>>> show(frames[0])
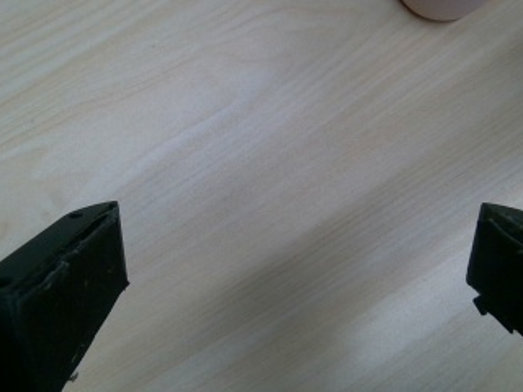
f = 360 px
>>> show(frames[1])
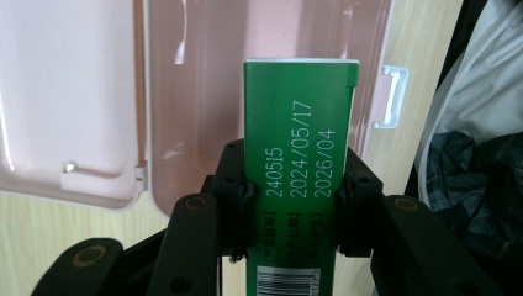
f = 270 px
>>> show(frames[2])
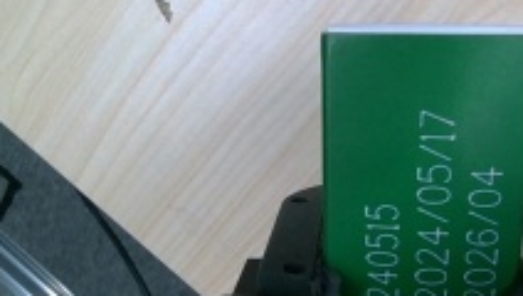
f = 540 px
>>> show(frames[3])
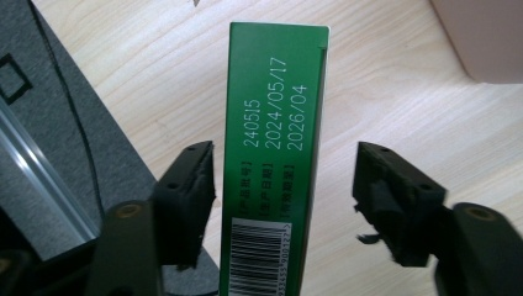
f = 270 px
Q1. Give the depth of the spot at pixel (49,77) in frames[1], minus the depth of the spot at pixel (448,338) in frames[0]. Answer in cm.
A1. 9.0 centimeters.

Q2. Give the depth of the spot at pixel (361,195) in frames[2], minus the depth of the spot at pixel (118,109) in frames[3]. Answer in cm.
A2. -14.6 centimeters.

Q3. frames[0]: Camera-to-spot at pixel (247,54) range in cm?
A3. About 16.0 centimeters.

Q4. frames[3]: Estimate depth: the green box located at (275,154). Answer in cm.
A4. About 9.2 centimeters.

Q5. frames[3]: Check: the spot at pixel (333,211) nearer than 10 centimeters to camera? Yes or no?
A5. No.

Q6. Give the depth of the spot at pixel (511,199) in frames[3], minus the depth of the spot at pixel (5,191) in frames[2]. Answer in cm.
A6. -91.0 centimeters.

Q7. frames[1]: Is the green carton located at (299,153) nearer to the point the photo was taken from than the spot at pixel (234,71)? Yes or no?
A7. Yes.

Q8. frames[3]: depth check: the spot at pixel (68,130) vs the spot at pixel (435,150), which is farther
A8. The spot at pixel (68,130).

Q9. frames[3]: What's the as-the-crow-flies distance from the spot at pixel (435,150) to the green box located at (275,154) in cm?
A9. About 19.0 centimeters.

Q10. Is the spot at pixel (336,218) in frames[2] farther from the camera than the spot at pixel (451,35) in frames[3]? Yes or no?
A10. No.

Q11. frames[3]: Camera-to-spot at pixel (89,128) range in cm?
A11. About 87.2 centimeters.

